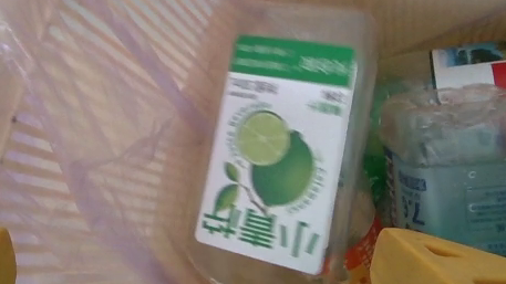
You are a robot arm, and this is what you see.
1. quick one: does the bin at pixel (60, 116) have to move left or right to line up with the gripper?
A) left B) right
B) right
2. If a person nudged the blue-label bottle at pixel (464, 171) into line with the gripper, toward which side of the image would they nudge it?
A) left B) right
A) left
3. Seen from the wrist camera, is moving the blue-label bottle at pixel (464, 171) toward the white-green lime-label bottle at pixel (281, 160) a move to the right or to the left?
A) left B) right
A) left
4. Image-space vertical direction needed to move the bin at pixel (60, 116) onto the blue-label bottle at pixel (464, 171): up or down?
A) up B) down
B) down
5. in the photo, does the bin at pixel (60, 116) have to go down or up to get to the white-green lime-label bottle at pixel (281, 160)?
A) down B) up
A) down
